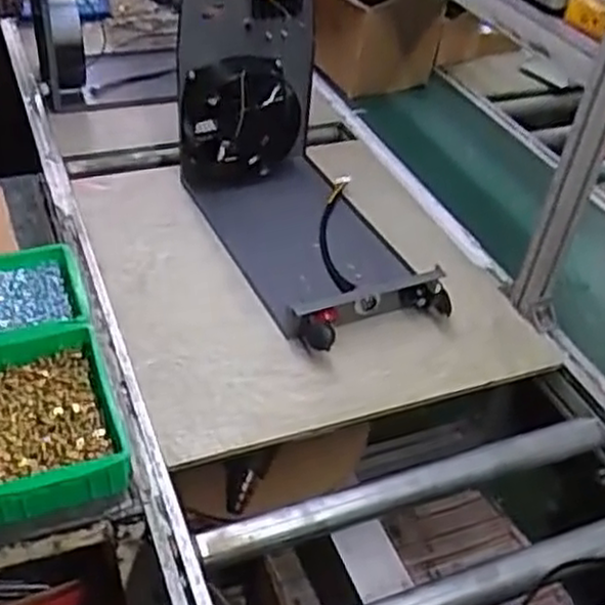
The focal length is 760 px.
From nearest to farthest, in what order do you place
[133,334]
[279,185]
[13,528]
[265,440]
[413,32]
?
[13,528] → [265,440] → [133,334] → [279,185] → [413,32]

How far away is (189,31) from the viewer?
53.00 inches

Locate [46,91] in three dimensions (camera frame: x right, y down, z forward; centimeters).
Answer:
(-52.6, -43.3, 155.0)

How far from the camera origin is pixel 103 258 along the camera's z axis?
1.21m

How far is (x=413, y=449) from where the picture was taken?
132.4 centimetres

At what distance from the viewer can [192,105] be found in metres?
1.32

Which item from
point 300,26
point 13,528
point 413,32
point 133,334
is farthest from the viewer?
point 413,32

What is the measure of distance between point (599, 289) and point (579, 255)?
0.09m

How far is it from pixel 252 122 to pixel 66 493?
0.77m

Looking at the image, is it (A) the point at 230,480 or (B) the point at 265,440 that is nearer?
(B) the point at 265,440

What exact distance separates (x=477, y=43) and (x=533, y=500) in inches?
44.60

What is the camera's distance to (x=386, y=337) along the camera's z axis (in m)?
1.14

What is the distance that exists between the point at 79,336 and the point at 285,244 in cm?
40.4

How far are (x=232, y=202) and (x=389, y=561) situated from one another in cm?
67.3

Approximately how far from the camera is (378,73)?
5.723ft

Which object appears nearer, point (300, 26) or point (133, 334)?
point (133, 334)

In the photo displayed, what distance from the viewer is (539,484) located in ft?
5.62

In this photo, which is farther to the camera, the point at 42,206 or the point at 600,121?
the point at 42,206

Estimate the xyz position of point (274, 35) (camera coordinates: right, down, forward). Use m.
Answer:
(-0.047, -0.445, 1.277)

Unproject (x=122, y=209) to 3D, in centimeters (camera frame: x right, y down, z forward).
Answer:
(-32.1, -16.6, 134.0)

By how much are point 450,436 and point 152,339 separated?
0.56 metres

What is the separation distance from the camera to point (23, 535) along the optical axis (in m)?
0.82

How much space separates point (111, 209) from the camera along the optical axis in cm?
134.1
